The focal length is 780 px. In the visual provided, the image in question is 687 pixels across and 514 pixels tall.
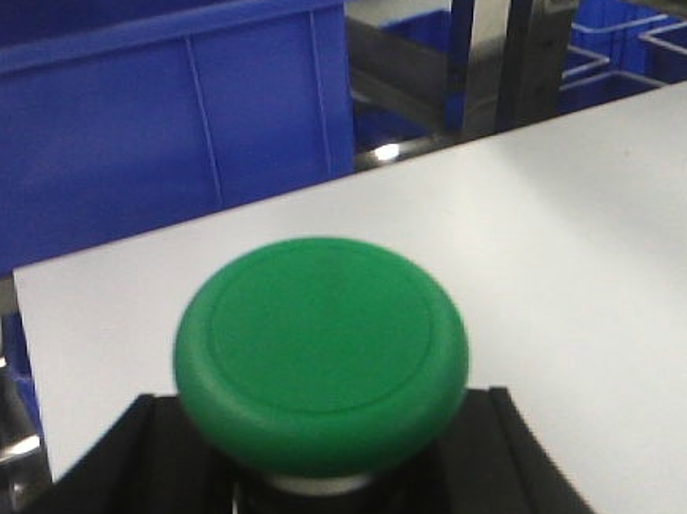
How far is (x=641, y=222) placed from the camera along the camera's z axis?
1.856ft

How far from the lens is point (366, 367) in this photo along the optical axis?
92 mm

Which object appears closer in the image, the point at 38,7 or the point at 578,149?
the point at 578,149

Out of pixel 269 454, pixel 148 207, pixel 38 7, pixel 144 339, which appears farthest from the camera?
pixel 38 7

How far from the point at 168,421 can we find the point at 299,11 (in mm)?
547

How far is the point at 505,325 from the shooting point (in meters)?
0.488

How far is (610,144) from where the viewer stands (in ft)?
2.117

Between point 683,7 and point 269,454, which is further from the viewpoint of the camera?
point 683,7

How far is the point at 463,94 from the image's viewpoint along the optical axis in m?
0.726

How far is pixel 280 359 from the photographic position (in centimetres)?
9.3

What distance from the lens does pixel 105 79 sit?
57.4cm

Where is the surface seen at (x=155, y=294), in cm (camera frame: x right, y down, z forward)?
(-12.5, 2.5, 52.1)

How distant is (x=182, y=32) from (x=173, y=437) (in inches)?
20.45

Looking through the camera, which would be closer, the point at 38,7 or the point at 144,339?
the point at 144,339

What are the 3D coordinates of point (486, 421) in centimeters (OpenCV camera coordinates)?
(1.9, 2.1, 10.3)

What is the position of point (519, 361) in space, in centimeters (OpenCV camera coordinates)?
(10.3, 6.1, 46.4)

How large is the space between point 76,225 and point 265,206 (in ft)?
0.511

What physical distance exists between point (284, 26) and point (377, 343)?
553 millimetres

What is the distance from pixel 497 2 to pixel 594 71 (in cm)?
71.3

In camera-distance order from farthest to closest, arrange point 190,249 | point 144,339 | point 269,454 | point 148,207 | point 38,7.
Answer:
point 38,7 > point 148,207 > point 190,249 > point 144,339 > point 269,454

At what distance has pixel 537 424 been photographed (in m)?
0.428

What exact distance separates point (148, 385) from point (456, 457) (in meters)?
0.395

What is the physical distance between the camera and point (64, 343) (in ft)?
1.606
